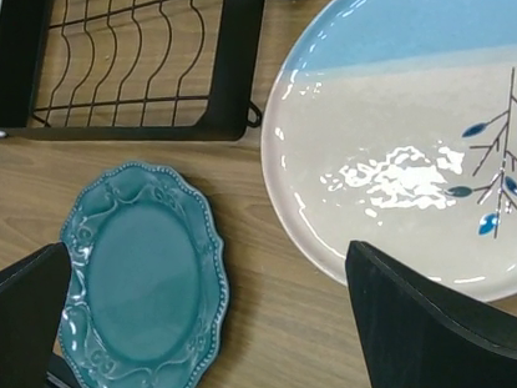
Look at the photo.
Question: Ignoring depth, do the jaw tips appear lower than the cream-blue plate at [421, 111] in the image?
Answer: Yes.

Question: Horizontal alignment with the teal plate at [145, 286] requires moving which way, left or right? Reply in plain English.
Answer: Left, judging by the image.

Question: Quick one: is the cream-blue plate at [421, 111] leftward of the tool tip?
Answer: no

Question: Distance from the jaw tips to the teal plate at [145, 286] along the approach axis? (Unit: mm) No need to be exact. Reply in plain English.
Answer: Roughly 123 mm ahead of the tips.

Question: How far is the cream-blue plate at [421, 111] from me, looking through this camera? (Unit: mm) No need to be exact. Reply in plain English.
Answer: 291 mm.

